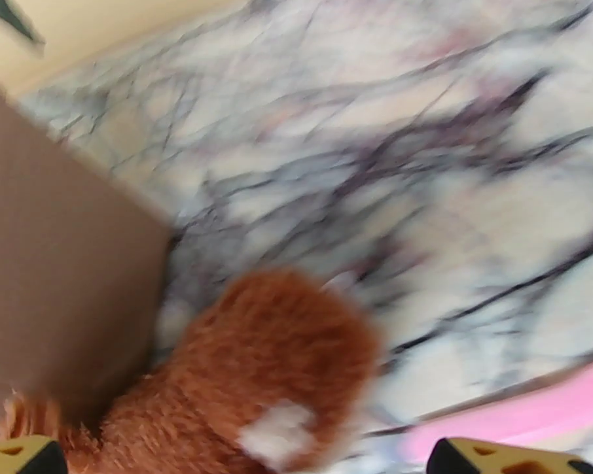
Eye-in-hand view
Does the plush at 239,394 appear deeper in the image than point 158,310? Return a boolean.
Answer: False
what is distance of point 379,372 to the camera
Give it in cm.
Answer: About 23.8 centimetres
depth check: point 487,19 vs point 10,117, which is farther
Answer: Point 487,19
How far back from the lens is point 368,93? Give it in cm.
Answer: About 30.5 centimetres
